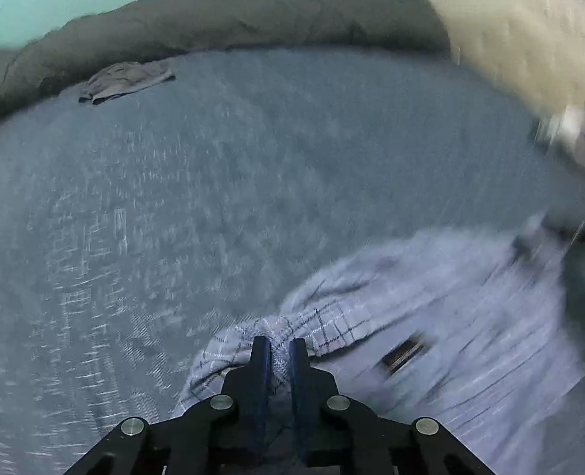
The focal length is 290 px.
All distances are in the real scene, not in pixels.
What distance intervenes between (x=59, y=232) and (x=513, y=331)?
12.51 inches

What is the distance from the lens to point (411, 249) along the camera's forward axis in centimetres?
17.4

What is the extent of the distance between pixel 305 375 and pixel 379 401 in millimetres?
50

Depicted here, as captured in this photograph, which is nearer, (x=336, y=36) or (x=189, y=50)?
(x=189, y=50)

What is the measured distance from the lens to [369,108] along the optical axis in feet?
1.19

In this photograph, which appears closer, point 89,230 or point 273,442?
point 273,442

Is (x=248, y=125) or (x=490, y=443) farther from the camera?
(x=248, y=125)

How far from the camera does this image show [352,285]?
0.15 meters

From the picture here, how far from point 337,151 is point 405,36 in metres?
0.77

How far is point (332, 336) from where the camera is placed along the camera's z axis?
130mm

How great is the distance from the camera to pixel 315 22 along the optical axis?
62.0 centimetres

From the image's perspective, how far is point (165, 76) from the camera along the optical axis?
16.87 inches

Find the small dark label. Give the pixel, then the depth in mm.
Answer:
(404, 355), 125 mm

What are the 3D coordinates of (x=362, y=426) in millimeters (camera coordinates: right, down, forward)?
(19, 47, 61)

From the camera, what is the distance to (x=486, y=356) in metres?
0.12

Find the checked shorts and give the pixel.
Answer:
(442, 305)

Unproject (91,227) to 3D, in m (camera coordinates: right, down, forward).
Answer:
(-0.146, -0.011, 0.176)

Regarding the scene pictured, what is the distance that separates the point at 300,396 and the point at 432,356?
0.272 feet

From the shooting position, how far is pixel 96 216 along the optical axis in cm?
18.4
